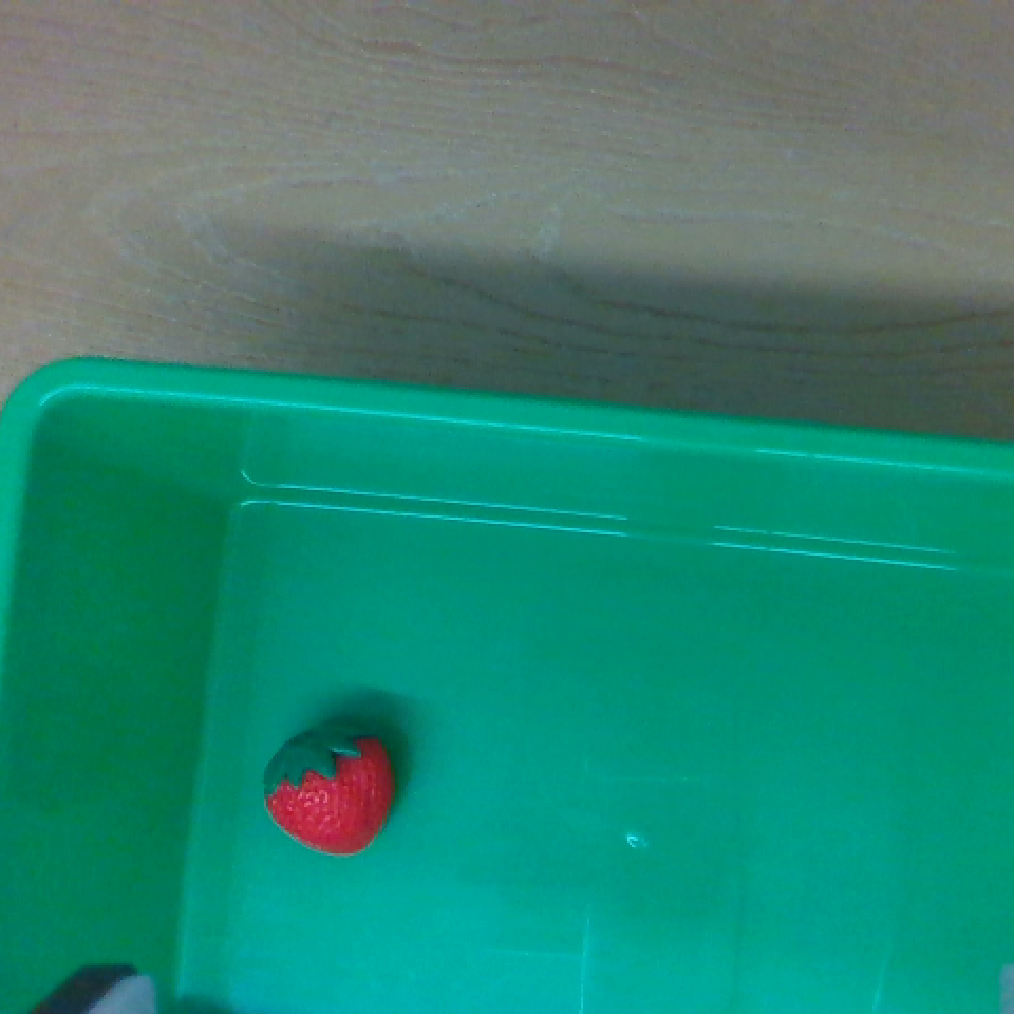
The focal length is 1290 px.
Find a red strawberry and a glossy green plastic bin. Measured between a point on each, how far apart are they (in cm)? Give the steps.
Red strawberry: at (330, 780), depth ~ 45.8 cm
Glossy green plastic bin: at (767, 717), depth ~ 49.5 cm
Offset across the image ~ 16.1 cm
Depth offset = 49.5 - 45.8 = 3.7 cm
Distance = sqrt(offset across the image**2 + depth offset**2) = sqrt(16.1**2 + 3.7**2) = 16.5 cm
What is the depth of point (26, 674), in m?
0.39
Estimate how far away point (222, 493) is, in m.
0.50
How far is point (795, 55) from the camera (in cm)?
50.9
